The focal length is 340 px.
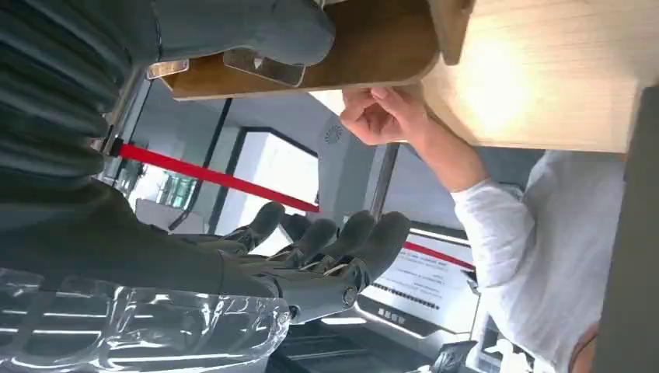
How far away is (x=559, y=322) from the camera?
60.0cm

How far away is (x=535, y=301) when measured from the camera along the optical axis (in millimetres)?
599

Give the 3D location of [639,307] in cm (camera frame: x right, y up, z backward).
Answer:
(18.9, -7.2, -20.3)

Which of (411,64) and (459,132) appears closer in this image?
(411,64)

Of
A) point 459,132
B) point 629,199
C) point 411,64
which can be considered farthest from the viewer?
point 459,132

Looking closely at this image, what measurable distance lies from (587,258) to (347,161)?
1118 millimetres

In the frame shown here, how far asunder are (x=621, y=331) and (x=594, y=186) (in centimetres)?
50.6

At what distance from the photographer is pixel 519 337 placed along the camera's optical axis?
61.7 centimetres

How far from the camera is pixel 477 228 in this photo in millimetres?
598

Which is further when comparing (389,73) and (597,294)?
(597,294)

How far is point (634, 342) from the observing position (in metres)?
0.20

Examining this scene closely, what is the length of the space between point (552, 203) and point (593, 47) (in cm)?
45.3

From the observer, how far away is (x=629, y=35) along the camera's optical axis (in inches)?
9.35

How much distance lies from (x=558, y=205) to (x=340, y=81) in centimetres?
63.7

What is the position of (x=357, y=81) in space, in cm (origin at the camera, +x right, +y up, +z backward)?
(1.2, 4.7, -14.6)

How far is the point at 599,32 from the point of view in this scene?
24.1cm

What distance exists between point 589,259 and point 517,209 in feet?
0.49

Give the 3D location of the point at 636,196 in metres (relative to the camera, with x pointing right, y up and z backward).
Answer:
(0.223, -0.005, -0.242)

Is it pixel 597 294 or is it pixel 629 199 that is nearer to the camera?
pixel 629 199

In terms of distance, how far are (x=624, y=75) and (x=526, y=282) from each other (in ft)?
1.39

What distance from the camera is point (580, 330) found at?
23.62 inches

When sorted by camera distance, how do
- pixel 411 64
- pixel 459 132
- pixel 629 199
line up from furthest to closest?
pixel 459 132, pixel 629 199, pixel 411 64

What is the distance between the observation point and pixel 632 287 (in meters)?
0.21
